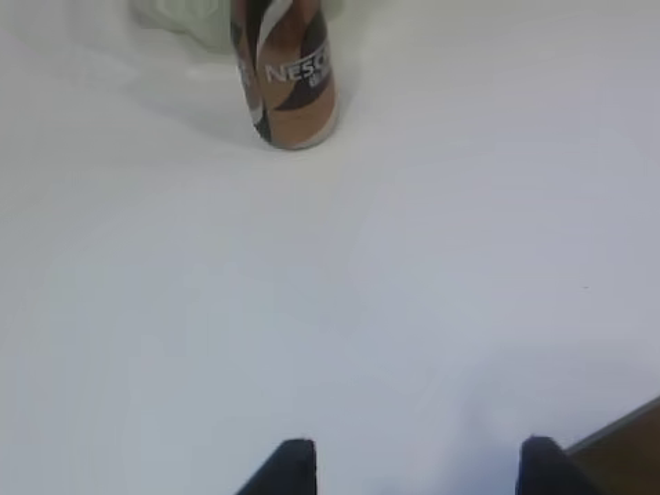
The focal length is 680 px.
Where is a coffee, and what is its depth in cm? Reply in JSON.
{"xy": [287, 76], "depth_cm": 40.7}
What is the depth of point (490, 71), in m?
0.494
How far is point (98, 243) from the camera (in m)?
0.420
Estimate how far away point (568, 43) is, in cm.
50.8
